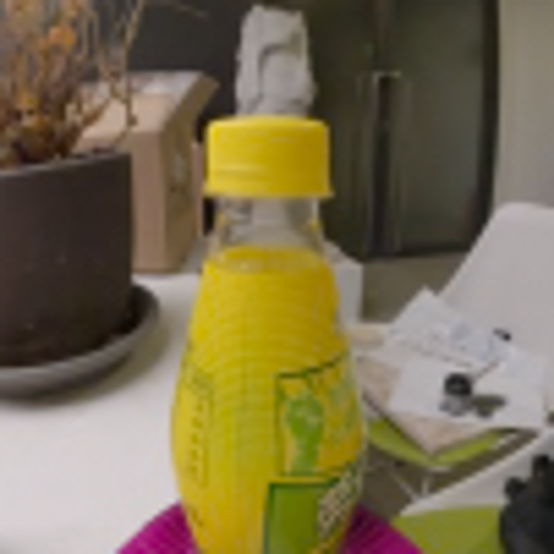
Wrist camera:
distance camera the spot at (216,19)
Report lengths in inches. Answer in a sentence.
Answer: In camera coordinates, the spot at (216,19) has a depth of 95 inches.
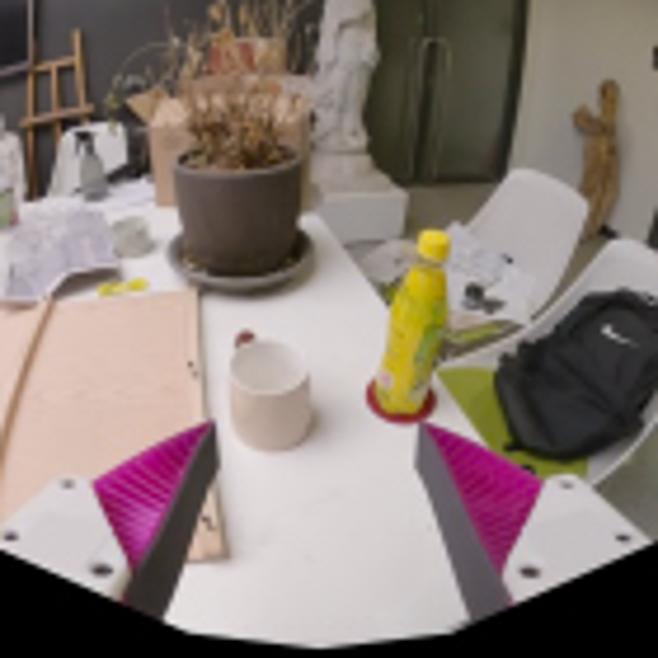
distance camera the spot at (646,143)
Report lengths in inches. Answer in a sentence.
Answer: In camera coordinates, the spot at (646,143) has a depth of 90 inches.
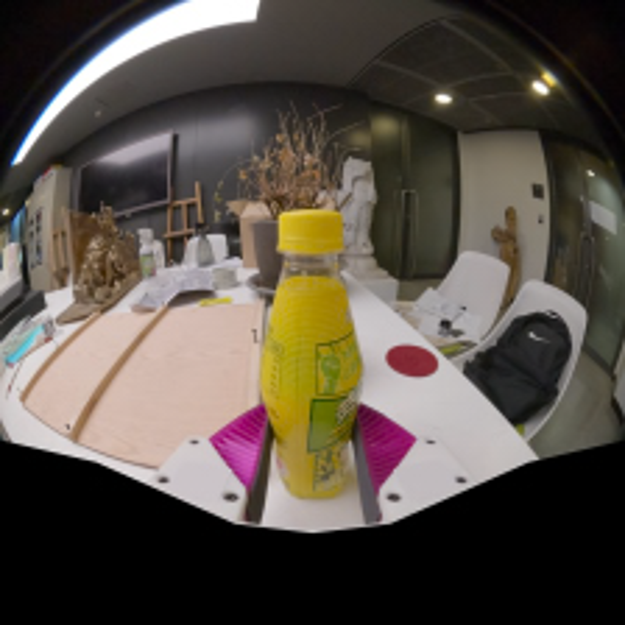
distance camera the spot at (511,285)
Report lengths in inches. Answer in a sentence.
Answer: In camera coordinates, the spot at (511,285) has a depth of 96 inches.
